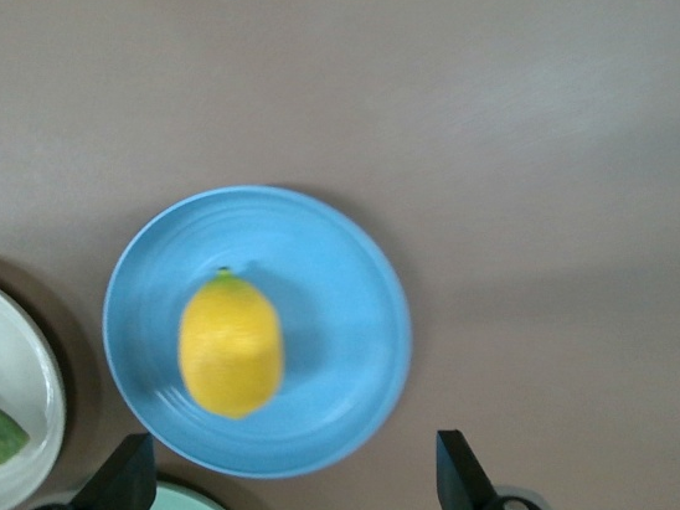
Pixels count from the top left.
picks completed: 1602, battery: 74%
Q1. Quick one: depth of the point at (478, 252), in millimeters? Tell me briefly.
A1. Approximately 317 millimetres.

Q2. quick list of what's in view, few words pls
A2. lemon, plates, green item, gripper fingers, tabletop

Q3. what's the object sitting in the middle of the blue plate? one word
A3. Lemon

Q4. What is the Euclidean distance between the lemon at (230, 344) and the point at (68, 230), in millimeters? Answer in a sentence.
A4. I'd say 152 millimetres.

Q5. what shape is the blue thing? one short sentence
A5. It's round.

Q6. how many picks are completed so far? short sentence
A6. 1602 picks are completed so far.

